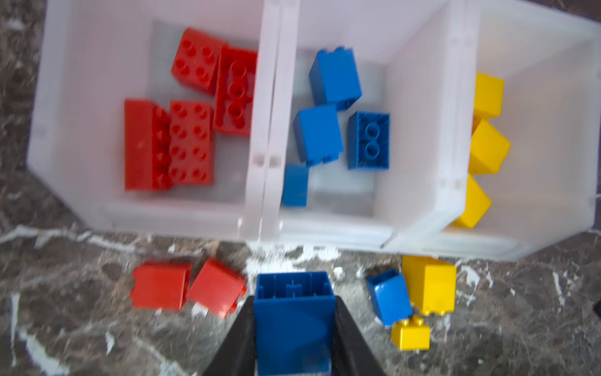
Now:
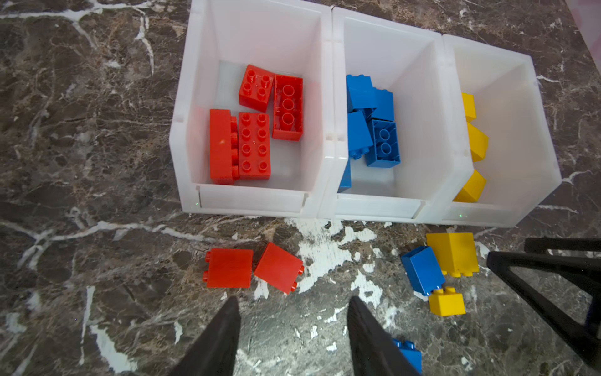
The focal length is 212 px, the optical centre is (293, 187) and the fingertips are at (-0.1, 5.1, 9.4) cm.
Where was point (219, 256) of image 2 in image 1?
[147, 275]
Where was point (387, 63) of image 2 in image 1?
[382, 30]
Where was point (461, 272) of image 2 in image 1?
[431, 310]
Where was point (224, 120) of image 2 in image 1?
[143, 116]
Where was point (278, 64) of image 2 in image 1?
[231, 26]
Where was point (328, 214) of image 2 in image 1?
[273, 237]
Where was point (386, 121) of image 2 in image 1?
[376, 111]
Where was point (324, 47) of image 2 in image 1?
[267, 14]
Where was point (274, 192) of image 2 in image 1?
[201, 213]
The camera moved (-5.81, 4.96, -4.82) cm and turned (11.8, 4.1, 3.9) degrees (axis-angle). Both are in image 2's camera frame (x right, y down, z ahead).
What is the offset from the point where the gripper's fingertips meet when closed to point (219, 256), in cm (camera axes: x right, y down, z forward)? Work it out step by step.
In image 1: (147, 275)
Lens distortion: small
With the camera's turn undone = (147, 275) rotated by (-11.8, -4.1, -3.9) degrees = (112, 352)
Shift in x = 112 - 219 = -107 px
Pixels from centre = 112 - 293 = -181 px
Depth = (focal length · move right - pixels from centre · move ahead) / shift = (212 · (-5.81) - (-181) · (-4.82)) / (-107) = (-1231.72 - 872.42) / (-107) = -2104.14 / (-107) = 19.7 cm
Right of the camera ≈ -6.8 cm
Down from the camera ≈ 6.0 cm
Offset = (right, down, depth) - fingertips = (-6.8, 6.0, 19.7) - (-0.1, 5.1, 9.4) = (-6.7, 0.9, 10.3) cm
Is that point where the fingertips would close? no
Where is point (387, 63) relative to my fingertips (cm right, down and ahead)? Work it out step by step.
In image 1: (382, 30)
Lens distortion: small
With the camera's turn undone = (382, 30) rotated by (-11.8, -4.1, -3.9) degrees = (348, 88)
Shift in x = 348 - 387 = -39 px
Pixels from centre = 348 - 293 = 55 px
Depth = (focal length · move right - pixels from centre · move ahead) / shift = (212 · (-5.81) - 55 · (-4.82)) / (-39) = (-1231.72 - (-265.1)) / (-39) = -966.62 / (-39) = 24.8 cm
Right of the camera ≈ 11.0 cm
Down from the camera ≈ -13.7 cm
Offset = (right, down, depth) - fingertips = (11.0, -13.7, 24.8) - (-0.1, 5.1, 9.4) = (11.1, -18.8, 15.4) cm
Is that point where the fingertips would close? no
